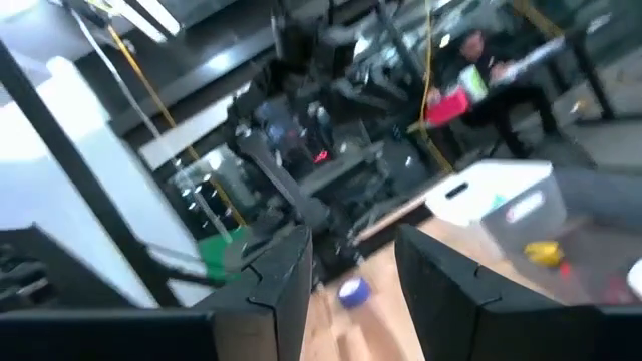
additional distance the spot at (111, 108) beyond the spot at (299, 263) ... 141.0 inches.
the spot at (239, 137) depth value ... 29.8 inches.
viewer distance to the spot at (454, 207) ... 25.4 inches.
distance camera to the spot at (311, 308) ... 26.2 inches.
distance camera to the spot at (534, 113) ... 132.7 inches.
